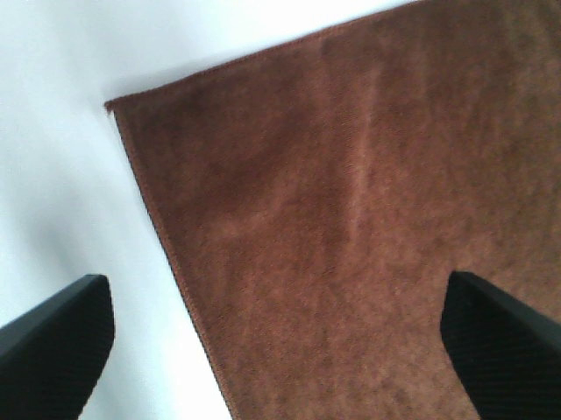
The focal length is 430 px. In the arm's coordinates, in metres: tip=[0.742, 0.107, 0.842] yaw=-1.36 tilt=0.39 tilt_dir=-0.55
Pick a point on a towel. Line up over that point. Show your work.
Towel: pixel (351, 227)
Where the gripper would land: (214, 229)
Gap right in the picture ≈ 0.083 m
Gap up in the picture ≈ -0.001 m
Picture right, in the arm's axes = (cos(yaw), sin(yaw)) = (cos(-1.36), sin(-1.36)) = (0.209, -0.978)
Picture up, in the arm's axes = (-sin(yaw), cos(yaw)) = (0.978, 0.209)
Move = gap right × picture right + gap up × picture up = 0.083 × (0.209, -0.978) + (-0.001) × (0.978, 0.209) = (0.016, -0.081) m
Target = tip + move = (0.742, 0.107) + (0.016, -0.081) = (0.758, 0.026) m
Distance to move = √(0.016² + (-0.081)²) = 0.083 m
Lined up before the move (within 0.02 m)? 0.083 ≥ 0.02, so no
